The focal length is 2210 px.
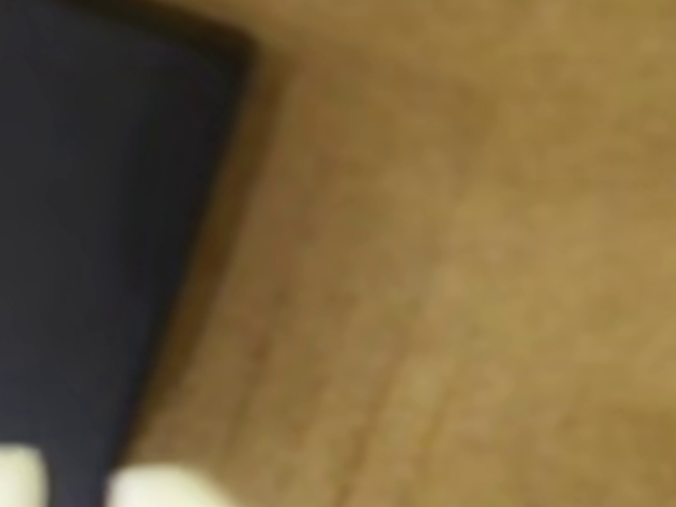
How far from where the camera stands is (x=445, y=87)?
14.7 centimetres

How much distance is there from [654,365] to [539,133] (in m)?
0.019

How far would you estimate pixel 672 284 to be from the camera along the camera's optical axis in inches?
5.91

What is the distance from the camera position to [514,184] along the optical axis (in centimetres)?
14.8

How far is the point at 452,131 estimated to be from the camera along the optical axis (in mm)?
148

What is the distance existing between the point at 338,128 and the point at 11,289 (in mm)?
25

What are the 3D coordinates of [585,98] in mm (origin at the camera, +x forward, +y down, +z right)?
(146, -10, 16)

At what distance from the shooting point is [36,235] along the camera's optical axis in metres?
0.136

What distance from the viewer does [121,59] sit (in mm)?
133

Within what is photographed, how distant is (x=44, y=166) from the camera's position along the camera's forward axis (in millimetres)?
134

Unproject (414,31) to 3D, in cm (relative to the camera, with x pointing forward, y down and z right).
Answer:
(14.5, -1.5, 0.5)

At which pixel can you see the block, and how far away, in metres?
(8, 268), 0.136 metres

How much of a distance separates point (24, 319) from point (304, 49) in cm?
2.6

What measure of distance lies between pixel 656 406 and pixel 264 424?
0.090 ft

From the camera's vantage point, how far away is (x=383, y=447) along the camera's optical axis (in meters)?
0.156
